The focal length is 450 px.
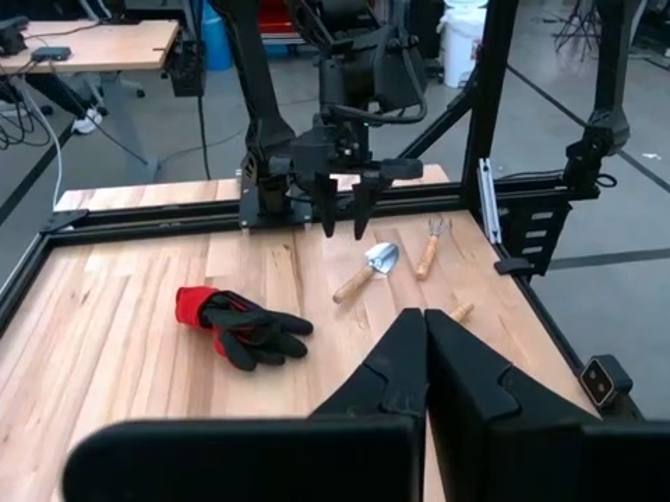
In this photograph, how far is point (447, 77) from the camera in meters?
3.983

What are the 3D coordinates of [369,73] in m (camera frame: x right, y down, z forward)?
(0.036, -0.182, 0.461)

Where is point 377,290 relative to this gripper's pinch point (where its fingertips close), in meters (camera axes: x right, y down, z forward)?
(0.044, 0.040, 0.577)

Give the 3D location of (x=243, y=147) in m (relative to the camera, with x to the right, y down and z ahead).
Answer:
(-0.591, -0.683, 3.055)

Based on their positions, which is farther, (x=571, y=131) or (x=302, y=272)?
(x=571, y=131)

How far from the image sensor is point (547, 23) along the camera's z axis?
5.310 meters

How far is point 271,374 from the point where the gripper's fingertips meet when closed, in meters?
0.491

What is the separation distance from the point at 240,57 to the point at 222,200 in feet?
0.931

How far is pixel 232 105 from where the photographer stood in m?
3.619

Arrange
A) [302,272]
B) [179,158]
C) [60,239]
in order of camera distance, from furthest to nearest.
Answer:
[179,158]
[60,239]
[302,272]

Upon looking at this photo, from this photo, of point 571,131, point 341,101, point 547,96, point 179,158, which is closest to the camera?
point 341,101

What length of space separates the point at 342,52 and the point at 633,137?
139.00 inches

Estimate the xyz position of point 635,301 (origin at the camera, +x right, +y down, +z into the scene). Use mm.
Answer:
(1292, 219, 1805)

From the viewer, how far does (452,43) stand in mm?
3792

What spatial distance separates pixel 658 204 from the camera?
2415 millimetres

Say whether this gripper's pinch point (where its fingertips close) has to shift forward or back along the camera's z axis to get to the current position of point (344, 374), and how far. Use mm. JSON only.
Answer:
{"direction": "forward", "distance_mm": 457}

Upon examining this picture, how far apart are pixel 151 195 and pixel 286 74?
3.592m

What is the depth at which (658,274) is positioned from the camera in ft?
6.365

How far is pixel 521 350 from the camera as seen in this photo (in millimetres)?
582

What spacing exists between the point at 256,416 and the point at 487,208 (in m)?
0.515

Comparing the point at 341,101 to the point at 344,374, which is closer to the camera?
the point at 341,101

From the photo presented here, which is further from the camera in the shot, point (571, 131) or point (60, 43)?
point (571, 131)

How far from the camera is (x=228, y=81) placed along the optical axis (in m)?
4.057

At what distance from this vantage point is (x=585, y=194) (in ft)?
2.872

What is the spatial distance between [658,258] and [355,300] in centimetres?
204.5

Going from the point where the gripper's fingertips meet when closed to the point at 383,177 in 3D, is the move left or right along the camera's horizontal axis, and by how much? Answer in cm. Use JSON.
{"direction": "right", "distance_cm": 3.2}

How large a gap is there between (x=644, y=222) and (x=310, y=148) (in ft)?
8.088
